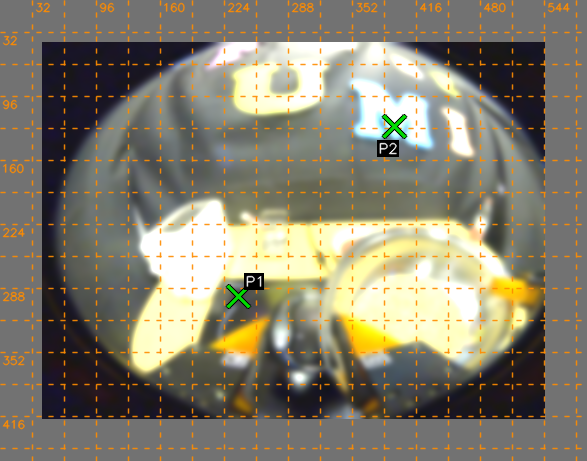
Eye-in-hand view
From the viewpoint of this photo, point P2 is forty-three centimetres away.
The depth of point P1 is twenty-seven centimetres.
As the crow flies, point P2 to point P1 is seventy-six centimetres.
